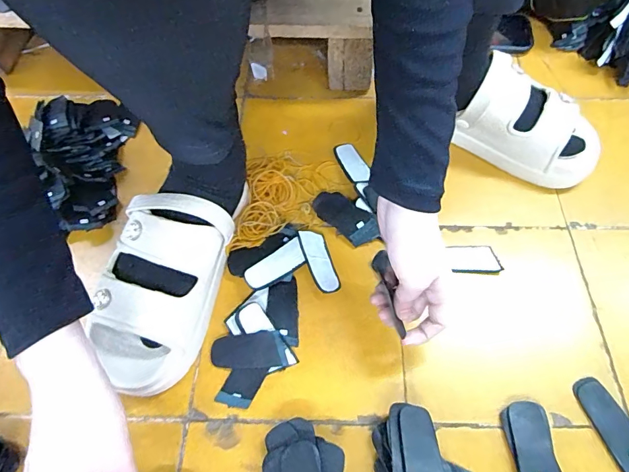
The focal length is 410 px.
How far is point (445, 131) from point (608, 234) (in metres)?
0.288

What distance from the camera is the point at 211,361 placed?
413mm

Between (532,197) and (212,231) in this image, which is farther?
(532,197)

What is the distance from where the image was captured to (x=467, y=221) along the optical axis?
46.9 centimetres

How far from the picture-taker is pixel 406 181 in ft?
0.993

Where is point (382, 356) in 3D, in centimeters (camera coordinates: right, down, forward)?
(6.7, 11.6, 40.7)

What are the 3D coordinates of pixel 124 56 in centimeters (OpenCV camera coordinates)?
(-13.6, -13.0, 28.8)

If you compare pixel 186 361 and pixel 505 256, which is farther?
pixel 505 256

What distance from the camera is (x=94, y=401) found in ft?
0.950

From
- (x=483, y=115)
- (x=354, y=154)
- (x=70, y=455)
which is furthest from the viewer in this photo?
(x=354, y=154)

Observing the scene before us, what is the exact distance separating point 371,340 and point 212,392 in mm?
160

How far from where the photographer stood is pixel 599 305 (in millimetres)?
415

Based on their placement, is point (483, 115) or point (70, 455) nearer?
point (70, 455)

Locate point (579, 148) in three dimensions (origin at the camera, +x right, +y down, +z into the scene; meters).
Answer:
(0.305, -0.101, 0.450)

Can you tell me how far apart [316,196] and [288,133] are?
112 mm

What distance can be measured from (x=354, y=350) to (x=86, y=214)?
33.1cm

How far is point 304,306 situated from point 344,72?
0.312 meters

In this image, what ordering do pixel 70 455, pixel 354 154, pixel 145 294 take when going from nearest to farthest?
pixel 70 455, pixel 145 294, pixel 354 154

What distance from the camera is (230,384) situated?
0.402m

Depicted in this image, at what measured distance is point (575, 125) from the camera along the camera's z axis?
0.443m

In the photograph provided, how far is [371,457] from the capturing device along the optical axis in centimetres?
36.9

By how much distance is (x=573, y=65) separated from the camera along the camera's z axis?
1.863 feet

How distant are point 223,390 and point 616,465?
348 millimetres
